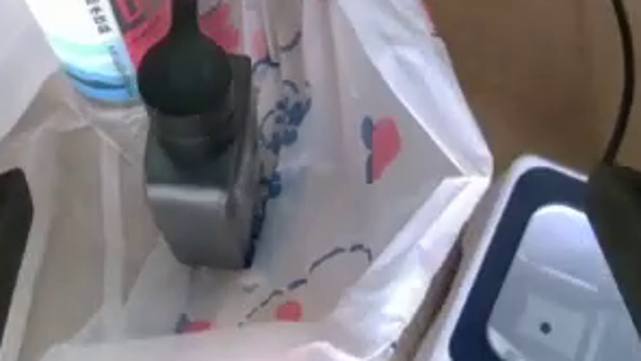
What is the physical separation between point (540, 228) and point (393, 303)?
69 mm

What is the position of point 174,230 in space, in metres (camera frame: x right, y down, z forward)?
(-0.061, 0.021, 0.287)

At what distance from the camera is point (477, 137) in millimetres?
265

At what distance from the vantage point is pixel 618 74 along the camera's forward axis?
15.85 inches

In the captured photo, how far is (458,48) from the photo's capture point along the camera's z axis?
1.323 feet

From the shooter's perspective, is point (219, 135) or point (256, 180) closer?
point (219, 135)

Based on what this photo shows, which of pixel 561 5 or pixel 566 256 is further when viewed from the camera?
pixel 561 5

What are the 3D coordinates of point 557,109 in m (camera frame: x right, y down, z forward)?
(0.125, -0.038, 0.391)

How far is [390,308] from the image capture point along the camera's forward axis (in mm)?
279

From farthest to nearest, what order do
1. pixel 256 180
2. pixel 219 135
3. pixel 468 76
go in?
1. pixel 468 76
2. pixel 256 180
3. pixel 219 135

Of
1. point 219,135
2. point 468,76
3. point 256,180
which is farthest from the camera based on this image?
point 468,76

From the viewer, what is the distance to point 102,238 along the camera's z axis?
1.091 ft

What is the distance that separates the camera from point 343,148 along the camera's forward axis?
1.111ft

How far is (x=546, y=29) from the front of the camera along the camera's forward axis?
1.349 feet

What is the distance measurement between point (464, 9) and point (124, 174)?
0.21m

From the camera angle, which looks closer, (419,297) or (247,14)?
(419,297)

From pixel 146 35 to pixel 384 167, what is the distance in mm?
118

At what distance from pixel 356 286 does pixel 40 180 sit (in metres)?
0.17

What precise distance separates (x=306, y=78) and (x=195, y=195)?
4.58 inches

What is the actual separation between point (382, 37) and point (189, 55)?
3.01 inches

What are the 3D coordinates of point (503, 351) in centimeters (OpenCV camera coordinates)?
(7.1, 6.7, 28.0)

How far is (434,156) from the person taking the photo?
0.29 metres

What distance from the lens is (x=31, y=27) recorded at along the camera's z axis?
33.1 cm
